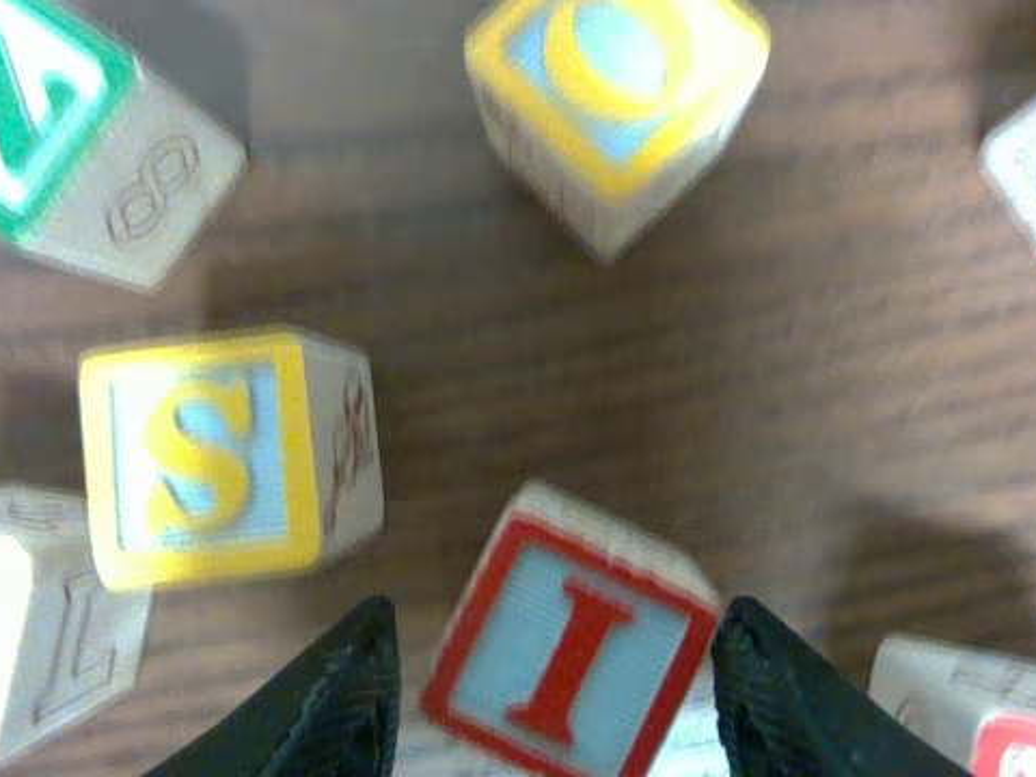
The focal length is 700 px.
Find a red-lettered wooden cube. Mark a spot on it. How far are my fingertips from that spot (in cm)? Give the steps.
Where the fingertips would meet: pixel (543, 637), depth ≈ 9.5 cm
Red-lettered wooden cube: pixel (585, 618), depth ≈ 8.5 cm
Ahead = object depth − fingertip depth = 8.5 − 9.5 = -1.0 cm
Right of the fingertips ≈ 0.5 cm
Down from the fingertips ≈ -0.6 cm
Distance = √(ahead² + right² + down²) = √((-1.0)² + 0.5² + (-0.6)²) = 1.3 cm
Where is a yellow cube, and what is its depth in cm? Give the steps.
Position in the image: (227, 417)
Edge pixels: (219, 334), (242, 575)
Size in the image = √((242 − 219)² + (575 − 334)²) = 242 px
Real size ≈ 3.1 cm
Depth = focal length × real size ÷ size in the image = 700 × 3.1 ÷ 242 = 9.0 cm
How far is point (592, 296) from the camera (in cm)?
11.8
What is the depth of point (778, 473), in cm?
11.5
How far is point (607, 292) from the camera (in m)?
0.118
